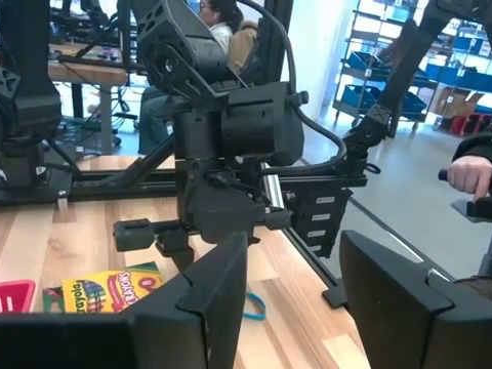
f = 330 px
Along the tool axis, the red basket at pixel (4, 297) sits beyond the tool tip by 0.128 m.
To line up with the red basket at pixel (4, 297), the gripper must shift left.
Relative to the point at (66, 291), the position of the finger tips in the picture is higher.
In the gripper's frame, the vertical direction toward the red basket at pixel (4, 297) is down.
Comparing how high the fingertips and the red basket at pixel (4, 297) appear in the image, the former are higher.
